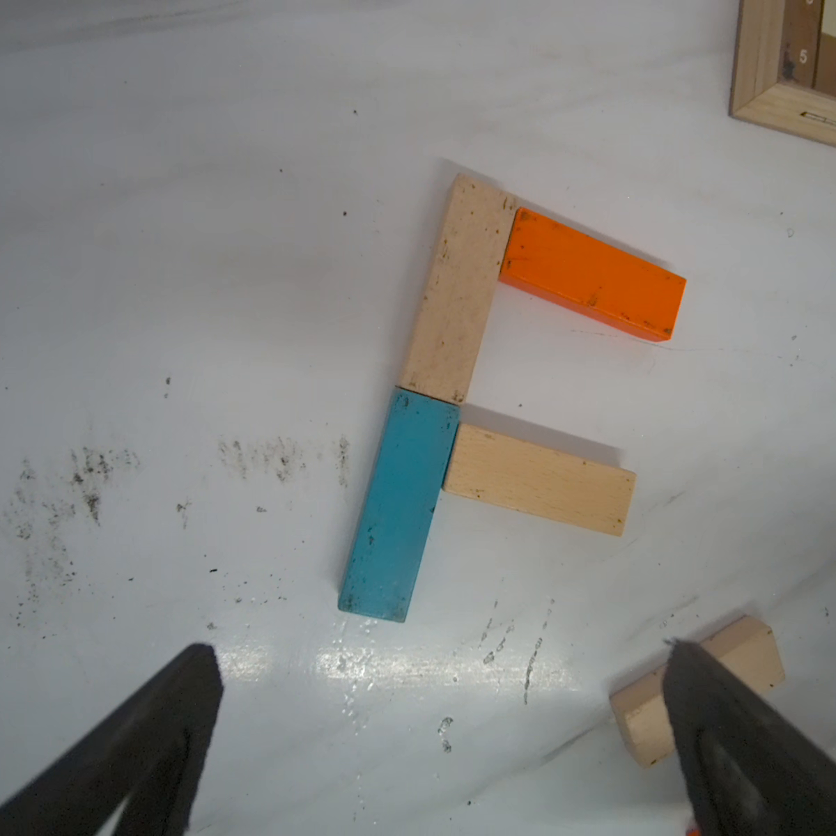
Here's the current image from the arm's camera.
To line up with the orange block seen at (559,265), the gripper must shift right.
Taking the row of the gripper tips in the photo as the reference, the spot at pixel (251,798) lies below it.
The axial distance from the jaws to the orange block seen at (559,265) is 6 inches.
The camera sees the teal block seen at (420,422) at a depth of 8 inches.
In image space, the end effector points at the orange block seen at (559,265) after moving up.
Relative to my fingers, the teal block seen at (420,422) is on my left.
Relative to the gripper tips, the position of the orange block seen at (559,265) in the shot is higher.
